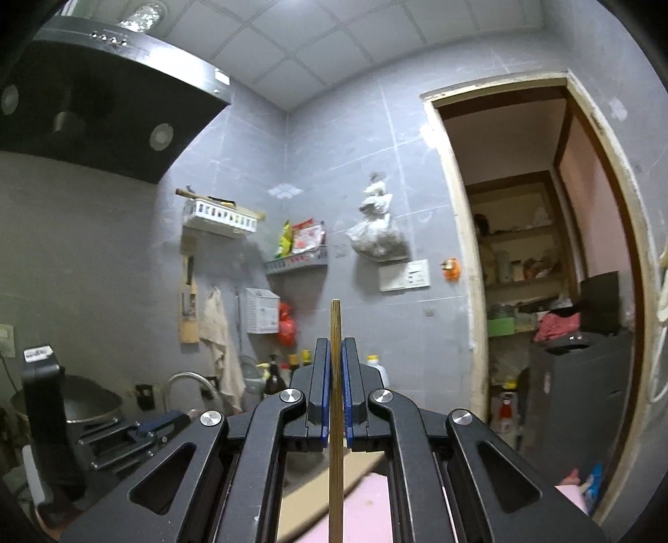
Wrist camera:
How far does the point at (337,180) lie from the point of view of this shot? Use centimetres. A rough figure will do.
99 centimetres.

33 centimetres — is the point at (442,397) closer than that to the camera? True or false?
false

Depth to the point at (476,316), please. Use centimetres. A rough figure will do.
67 centimetres or so.

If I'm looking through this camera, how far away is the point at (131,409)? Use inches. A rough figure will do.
19 inches from the camera.

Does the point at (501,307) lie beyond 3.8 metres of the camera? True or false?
false

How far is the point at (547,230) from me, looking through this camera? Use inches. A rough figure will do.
Looks like 56 inches.

